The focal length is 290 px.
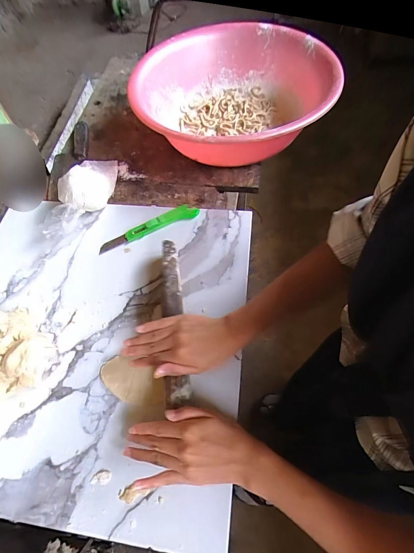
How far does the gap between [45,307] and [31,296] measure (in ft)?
0.108

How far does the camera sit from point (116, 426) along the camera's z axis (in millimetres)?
384

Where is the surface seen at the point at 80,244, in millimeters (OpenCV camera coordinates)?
(-236, -60, 532)

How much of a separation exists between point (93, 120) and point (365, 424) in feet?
2.785

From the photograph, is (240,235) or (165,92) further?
(165,92)

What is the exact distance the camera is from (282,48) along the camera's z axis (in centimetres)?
65.3

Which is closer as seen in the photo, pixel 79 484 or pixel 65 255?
pixel 79 484

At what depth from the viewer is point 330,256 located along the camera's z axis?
0.378 meters

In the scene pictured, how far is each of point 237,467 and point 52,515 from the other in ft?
0.780

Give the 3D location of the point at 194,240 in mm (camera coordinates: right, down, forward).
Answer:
(-22, -65, 517)

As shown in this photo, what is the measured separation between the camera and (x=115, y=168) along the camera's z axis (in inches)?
23.98

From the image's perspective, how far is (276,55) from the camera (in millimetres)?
667

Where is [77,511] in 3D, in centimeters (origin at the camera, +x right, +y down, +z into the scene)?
(-15.7, 28.4, 34.6)

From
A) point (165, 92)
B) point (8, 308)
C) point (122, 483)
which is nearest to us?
point (122, 483)

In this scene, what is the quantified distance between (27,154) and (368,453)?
113.0 cm

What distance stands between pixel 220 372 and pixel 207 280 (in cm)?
15.1

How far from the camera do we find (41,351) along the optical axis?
40.2 cm

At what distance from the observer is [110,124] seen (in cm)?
72.2

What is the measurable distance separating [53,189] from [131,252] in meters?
0.251

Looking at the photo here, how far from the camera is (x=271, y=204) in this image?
1.613 m

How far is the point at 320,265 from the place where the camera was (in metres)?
0.382

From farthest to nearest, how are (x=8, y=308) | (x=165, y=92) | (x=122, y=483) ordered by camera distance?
(x=165, y=92), (x=8, y=308), (x=122, y=483)

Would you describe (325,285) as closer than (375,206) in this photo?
No
